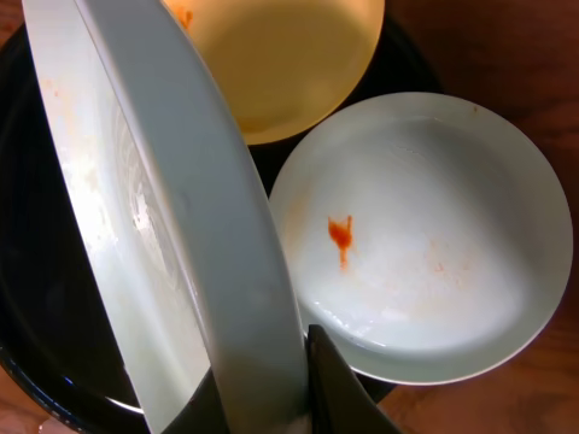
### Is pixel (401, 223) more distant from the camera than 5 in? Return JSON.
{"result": true}

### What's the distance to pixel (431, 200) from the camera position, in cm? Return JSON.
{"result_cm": 27.2}

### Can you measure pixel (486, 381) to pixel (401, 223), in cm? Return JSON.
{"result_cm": 13.2}

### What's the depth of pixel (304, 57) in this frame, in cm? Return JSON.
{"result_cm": 27.9}

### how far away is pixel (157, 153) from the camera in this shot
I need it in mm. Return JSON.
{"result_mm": 64}

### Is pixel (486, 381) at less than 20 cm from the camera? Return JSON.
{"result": false}

